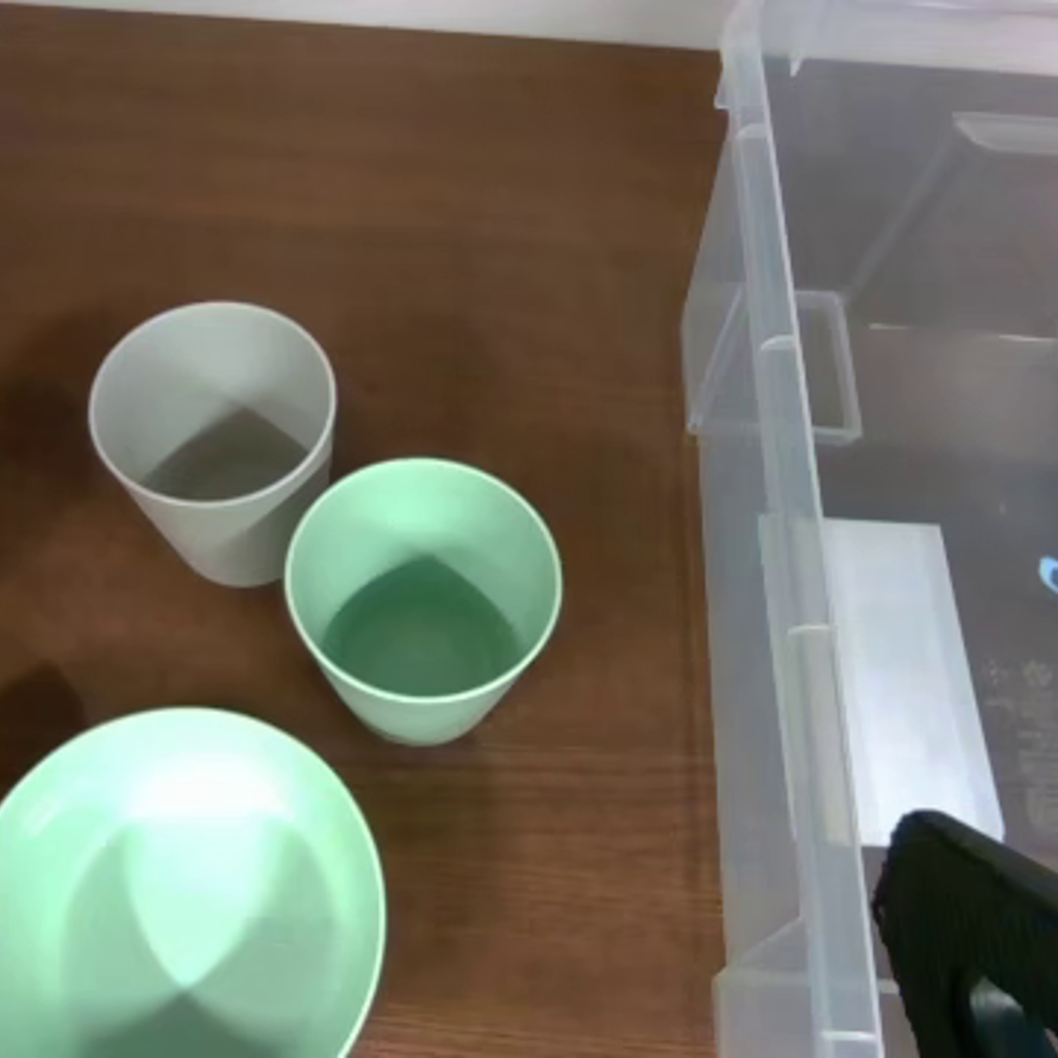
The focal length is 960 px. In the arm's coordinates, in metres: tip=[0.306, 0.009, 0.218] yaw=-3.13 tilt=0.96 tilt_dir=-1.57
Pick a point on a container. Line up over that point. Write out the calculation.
Container: at (1033, 307)
Where the gripper would land: (417, 999)
Error right in the picture: about 0.261 m
Error up in the picture: about 0.268 m
Picture right, in the arm's axes = (cos(yaw), sin(yaw)) = (cos(-3.13), sin(-3.13)) = (-1.000, -0.012)
Picture up, in the arm's axes = (-sin(yaw), cos(yaw)) = (0.012, -1.000)
Move = error right * picture right + error up * picture up = 0.261 * (-1.000, -0.012) + 0.268 * (0.012, -1.000) = (-0.258, -0.271) m
Goal = tip + move = (0.306, 0.009) + (-0.258, -0.271) = (0.048, -0.262) m
Distance to move = sqrt((-0.258)^2 + (-0.271)^2) = 0.374 m
Lined up before moving (within 0.02 m)? 0.374 >= 0.02, so no
